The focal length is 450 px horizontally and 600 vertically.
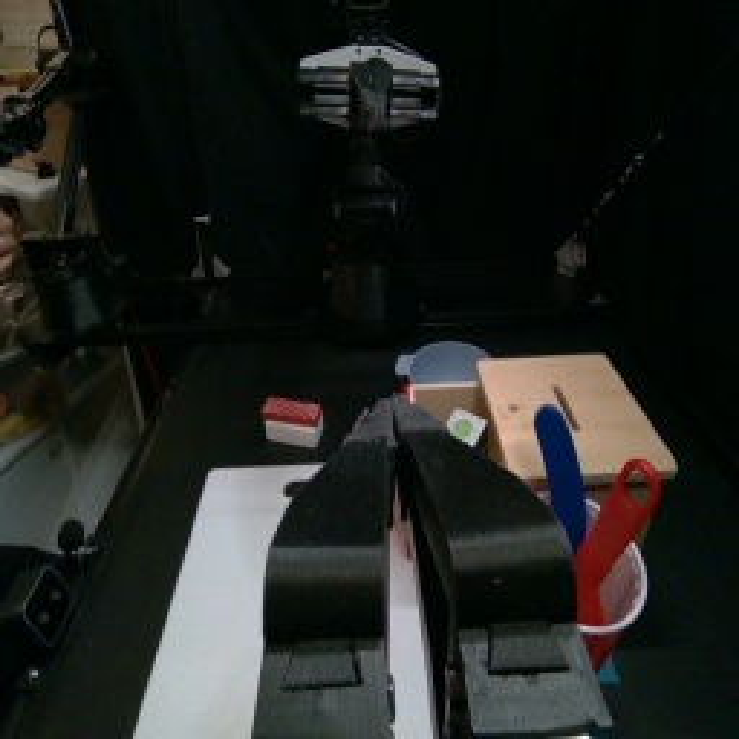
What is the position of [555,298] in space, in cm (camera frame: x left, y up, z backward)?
(-35.1, 10.3, -86.2)

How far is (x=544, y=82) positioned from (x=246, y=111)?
1.808 feet

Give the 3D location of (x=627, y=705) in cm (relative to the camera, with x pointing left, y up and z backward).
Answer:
(-20.9, -20.6, -36.6)

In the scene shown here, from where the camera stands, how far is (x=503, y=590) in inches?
2.77

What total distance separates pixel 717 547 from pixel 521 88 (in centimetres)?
64.5

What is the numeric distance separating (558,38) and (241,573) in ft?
2.73

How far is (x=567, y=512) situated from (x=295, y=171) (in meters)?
0.71

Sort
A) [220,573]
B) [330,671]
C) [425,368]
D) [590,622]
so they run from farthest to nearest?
1. [425,368]
2. [220,573]
3. [590,622]
4. [330,671]

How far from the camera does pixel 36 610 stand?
389 millimetres

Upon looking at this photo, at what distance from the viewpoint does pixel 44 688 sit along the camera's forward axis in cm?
37.9

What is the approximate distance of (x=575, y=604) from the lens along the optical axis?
0.07 m

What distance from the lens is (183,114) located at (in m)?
0.85

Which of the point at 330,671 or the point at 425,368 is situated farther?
the point at 425,368

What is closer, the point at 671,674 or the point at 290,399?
the point at 671,674

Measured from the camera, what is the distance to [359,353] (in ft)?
2.48

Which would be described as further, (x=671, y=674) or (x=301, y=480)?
(x=301, y=480)

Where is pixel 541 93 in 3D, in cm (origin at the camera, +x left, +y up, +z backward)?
(-31.4, 38.5, -83.3)

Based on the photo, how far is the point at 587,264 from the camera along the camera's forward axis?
907 millimetres

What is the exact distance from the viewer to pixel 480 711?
65mm

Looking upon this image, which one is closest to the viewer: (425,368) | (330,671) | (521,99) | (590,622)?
(330,671)

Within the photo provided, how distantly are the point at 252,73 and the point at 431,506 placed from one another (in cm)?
86.9

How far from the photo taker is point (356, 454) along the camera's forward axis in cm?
10.5

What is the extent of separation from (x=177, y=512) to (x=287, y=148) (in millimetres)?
561
